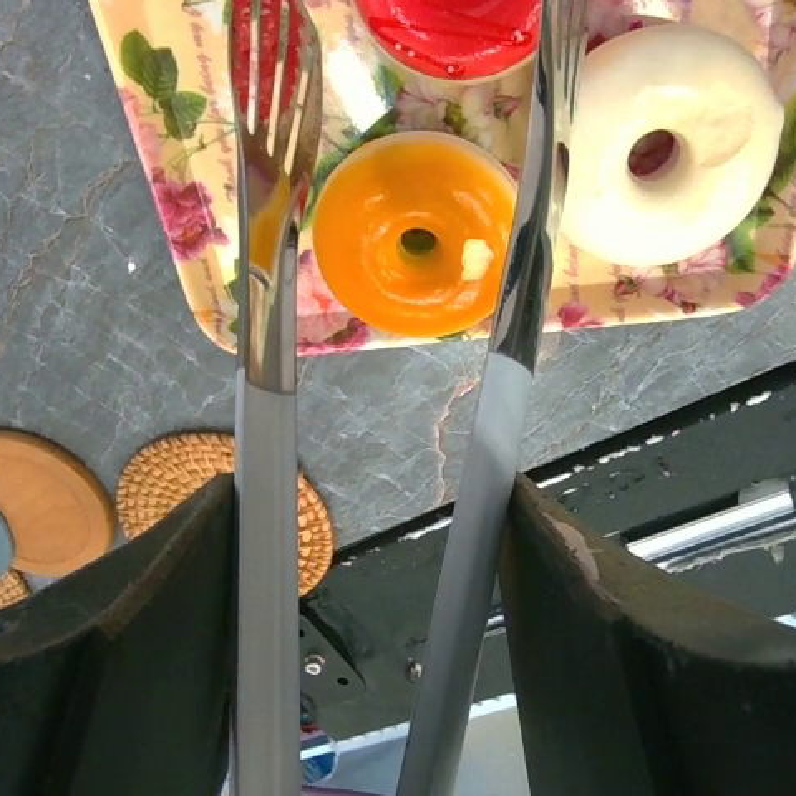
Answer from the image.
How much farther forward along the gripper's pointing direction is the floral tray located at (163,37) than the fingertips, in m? About 0.163 m.
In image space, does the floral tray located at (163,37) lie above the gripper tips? Yes.
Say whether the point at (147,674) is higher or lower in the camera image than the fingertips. Lower.
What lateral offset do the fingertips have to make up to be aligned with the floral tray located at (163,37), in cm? 6.8 cm to the left.
